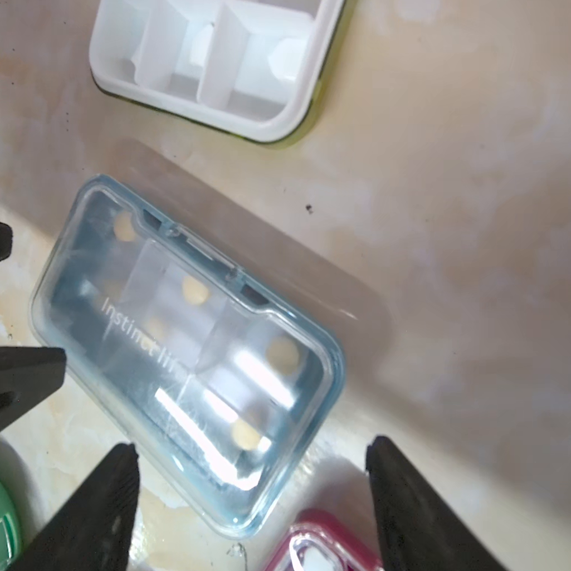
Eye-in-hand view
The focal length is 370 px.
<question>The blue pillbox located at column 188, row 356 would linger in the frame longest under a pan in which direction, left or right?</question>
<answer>left</answer>
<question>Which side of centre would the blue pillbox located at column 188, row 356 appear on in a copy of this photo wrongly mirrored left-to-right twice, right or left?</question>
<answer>left</answer>
